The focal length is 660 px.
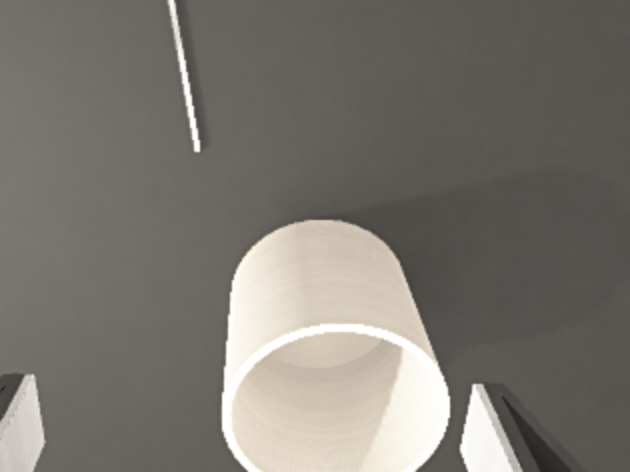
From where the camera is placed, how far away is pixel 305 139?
0.267 m

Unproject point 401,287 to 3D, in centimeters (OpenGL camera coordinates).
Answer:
(3.3, -2.0, -26.1)

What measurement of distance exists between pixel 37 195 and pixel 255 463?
14.2cm

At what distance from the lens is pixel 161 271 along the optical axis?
0.290 m

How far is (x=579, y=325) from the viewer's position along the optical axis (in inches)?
12.60

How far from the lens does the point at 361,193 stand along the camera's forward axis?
28.0 centimetres

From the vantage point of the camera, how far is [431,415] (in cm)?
24.7

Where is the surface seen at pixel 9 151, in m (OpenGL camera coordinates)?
(-0.125, 0.035, -0.260)

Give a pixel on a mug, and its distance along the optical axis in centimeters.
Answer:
(329, 383), 30.7 centimeters

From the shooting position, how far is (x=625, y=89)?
10.56 inches

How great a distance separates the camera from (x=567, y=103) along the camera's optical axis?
0.883ft

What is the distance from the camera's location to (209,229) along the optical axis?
28.3cm
